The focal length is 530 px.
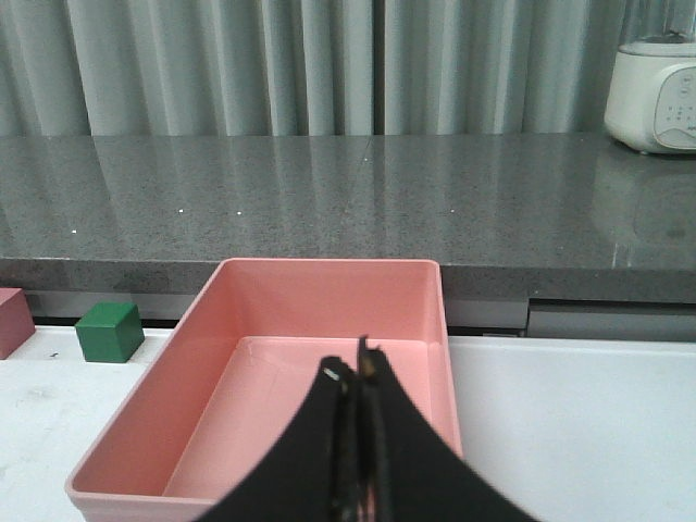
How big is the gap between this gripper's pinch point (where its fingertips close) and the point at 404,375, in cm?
45.8

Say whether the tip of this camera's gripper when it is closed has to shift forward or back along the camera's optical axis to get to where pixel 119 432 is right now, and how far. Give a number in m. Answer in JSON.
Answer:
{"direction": "forward", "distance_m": 0.260}

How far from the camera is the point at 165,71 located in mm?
1171

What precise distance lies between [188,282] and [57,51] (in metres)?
0.891

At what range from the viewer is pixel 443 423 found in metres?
0.404

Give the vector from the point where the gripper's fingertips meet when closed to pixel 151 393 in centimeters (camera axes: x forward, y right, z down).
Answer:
(30.5, -15.4, 8.1)

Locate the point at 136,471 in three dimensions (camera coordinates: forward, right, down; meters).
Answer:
(0.394, -0.152, 0.163)

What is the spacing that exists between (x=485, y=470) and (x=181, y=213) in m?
0.522

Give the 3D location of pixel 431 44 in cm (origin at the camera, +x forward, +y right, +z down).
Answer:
(111.1, 17.9, -42.2)

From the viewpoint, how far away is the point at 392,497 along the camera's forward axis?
66 millimetres

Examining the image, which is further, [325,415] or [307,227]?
[307,227]

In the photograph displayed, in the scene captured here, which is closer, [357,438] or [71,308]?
[357,438]

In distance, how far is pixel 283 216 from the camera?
741 mm

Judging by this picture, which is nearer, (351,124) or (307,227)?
(307,227)

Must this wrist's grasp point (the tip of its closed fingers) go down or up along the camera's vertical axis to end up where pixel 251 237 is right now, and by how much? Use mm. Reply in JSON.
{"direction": "up", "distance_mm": 46}

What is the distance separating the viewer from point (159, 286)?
63.7 cm

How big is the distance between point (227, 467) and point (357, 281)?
0.228 metres

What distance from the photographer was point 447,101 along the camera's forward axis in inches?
44.56

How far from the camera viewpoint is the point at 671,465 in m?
0.449

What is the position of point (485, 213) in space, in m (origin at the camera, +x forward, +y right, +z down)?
(0.725, 0.191, -0.047)

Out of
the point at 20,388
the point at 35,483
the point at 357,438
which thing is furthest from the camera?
the point at 20,388

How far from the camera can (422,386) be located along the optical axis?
545 millimetres

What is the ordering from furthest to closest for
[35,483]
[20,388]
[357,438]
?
[20,388] > [35,483] > [357,438]

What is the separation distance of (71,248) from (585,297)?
0.604 m

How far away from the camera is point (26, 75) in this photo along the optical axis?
4.048 feet

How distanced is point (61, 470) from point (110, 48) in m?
1.001

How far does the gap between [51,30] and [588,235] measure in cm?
118.7
